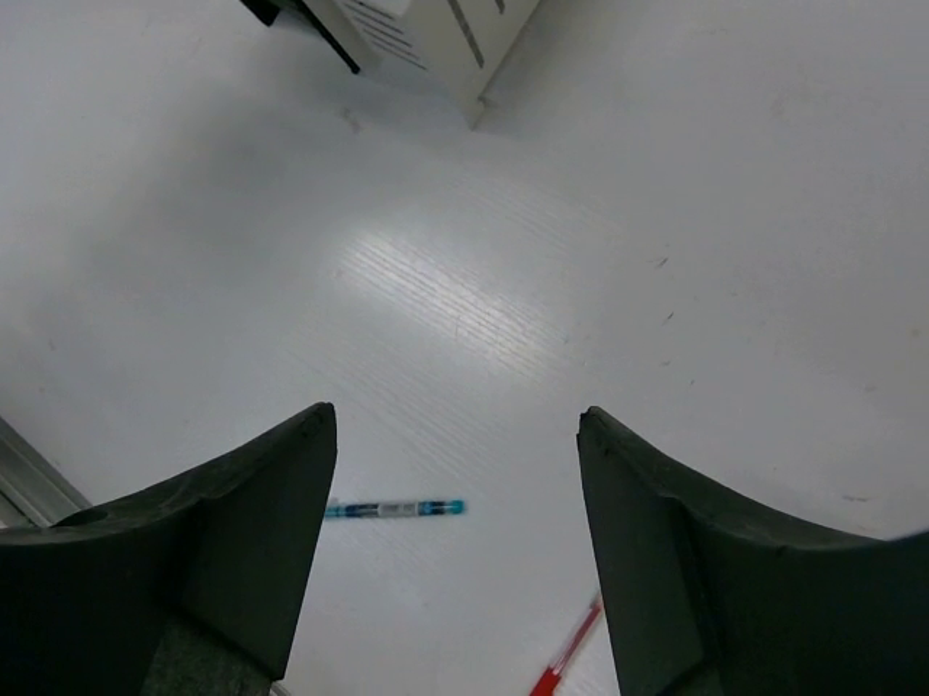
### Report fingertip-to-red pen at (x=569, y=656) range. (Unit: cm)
Around 28.6cm to the red pen at (x=569, y=656).

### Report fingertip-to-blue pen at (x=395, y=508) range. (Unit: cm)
Around 27.4cm to the blue pen at (x=395, y=508).

